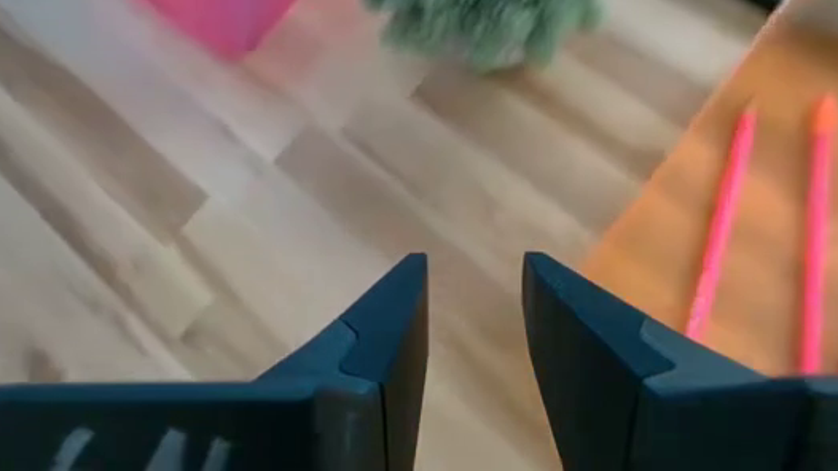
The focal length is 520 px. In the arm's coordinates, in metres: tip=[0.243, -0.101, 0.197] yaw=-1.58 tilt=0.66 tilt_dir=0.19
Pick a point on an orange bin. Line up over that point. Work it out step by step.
Orange bin: at (776, 217)
Going straight down, the gripper lands at: (503, 315)
Offset right in the image ~ 0.161 m
Offset up in the image ~ 0.055 m
Image right, in the arm's axes = (cos(yaw), sin(yaw)) = (cos(-1.58), sin(-1.58)) = (-0.009, -1.000)
Image up, in the arm's axes = (-sin(yaw), cos(yaw)) = (1.000, -0.009)
Move = offset right * image right + offset up * image up = 0.161 * (-0.009, -1.000) + 0.055 * (1.000, -0.009) = (0.054, -0.161) m
Goal = tip + move = (0.243, -0.101) + (0.054, -0.161) = (0.297, -0.262) m
Distance to move = sqrt(0.054**2 + (-0.161)**2) = 0.170 m
Lined up already (within 0.02 m)? 0.170 >= 0.02, so no
